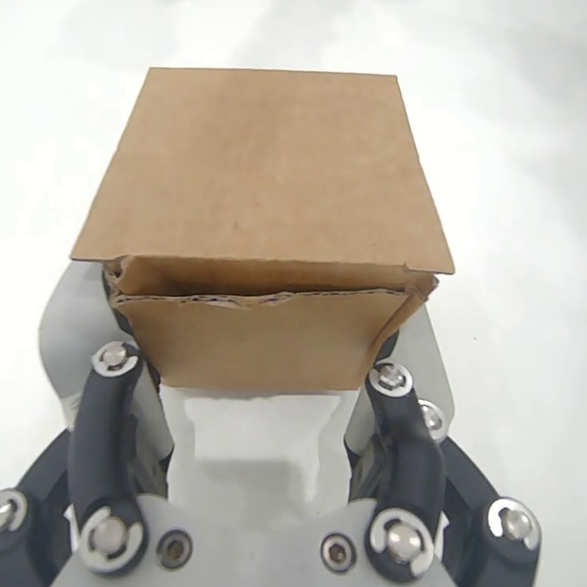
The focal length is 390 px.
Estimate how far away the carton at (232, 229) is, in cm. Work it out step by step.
Physical size ≈ 7.9 cm
Edges: (84, 225), (445, 237)
Size in pixels = √((445 − 84)² + (237 − 225)²) = 361 px
Distance = focal length × physical size / size in pixels = 390 × 7.9 / 361 = 8.5 cm
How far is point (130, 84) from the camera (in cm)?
23.6
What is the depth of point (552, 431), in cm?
15.1
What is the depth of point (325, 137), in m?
0.103
